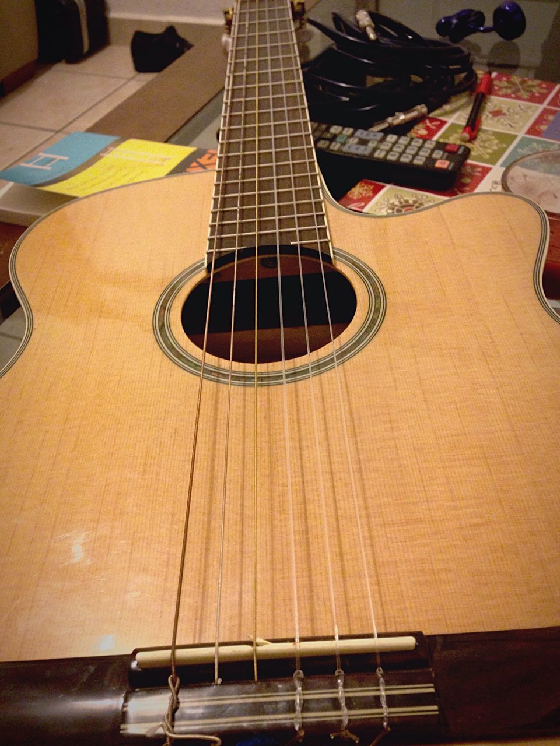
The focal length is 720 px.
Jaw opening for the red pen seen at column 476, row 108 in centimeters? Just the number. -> 1.1
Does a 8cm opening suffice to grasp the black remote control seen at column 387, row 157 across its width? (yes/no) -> Yes.
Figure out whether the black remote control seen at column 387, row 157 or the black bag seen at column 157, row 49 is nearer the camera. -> black remote control
